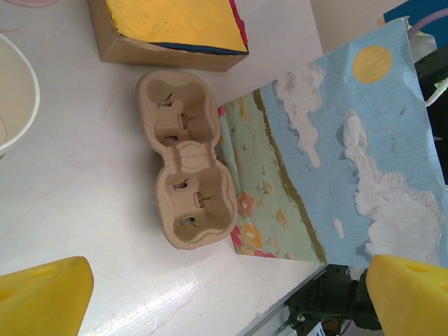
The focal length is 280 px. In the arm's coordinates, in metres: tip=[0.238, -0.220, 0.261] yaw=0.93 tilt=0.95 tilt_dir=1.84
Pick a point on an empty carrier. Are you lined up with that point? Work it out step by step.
Empty carrier: at (185, 161)
Spot straight below the gripper: (72, 249)
Offset right in the picture ≈ 0.098 m
Offset up in the picture ≈ 0.097 m
Picture right, in the arm's axes = (cos(yaw), sin(yaw)) = (cos(0.93), sin(0.93)) = (0.598, 0.802)
Picture up, in the arm's axes = (-sin(yaw), cos(yaw)) = (-0.802, 0.598)
Move = offset right * picture right + offset up * picture up = 0.098 * (0.598, 0.802) + 0.097 * (-0.802, 0.598) = (-0.019, 0.137) m
New position = tip + move = (0.238, -0.220) + (-0.019, 0.137) = (0.219, -0.083) m
Length of the move = sqrt((-0.019)^2 + 0.137^2) = 0.138 m
Lined up (within 0.02 m)? 0.138 >= 0.02, so no
